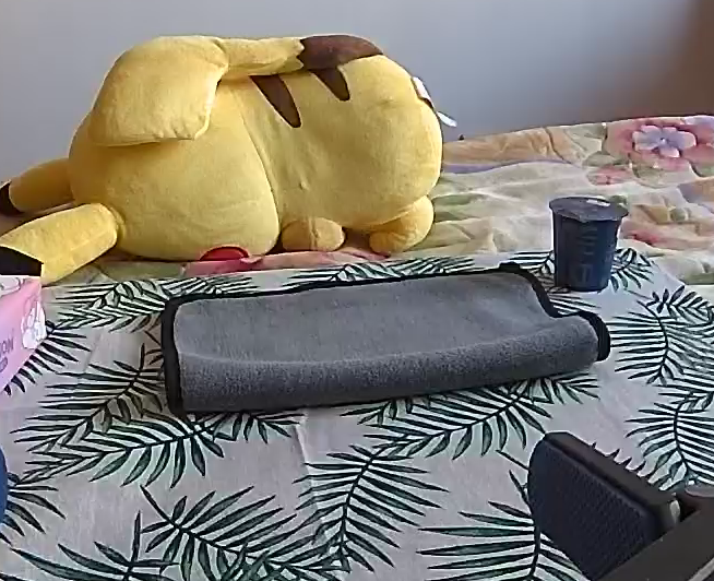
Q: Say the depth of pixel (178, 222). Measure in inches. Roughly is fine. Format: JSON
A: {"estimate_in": 30}
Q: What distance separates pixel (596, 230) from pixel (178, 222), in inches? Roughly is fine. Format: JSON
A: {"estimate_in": 15}
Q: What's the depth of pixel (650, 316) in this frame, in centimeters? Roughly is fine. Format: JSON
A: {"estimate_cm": 63}
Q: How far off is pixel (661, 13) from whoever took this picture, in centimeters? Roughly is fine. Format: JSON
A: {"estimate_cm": 188}
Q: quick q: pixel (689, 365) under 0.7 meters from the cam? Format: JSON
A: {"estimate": true}
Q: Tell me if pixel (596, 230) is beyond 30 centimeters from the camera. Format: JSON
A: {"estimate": true}
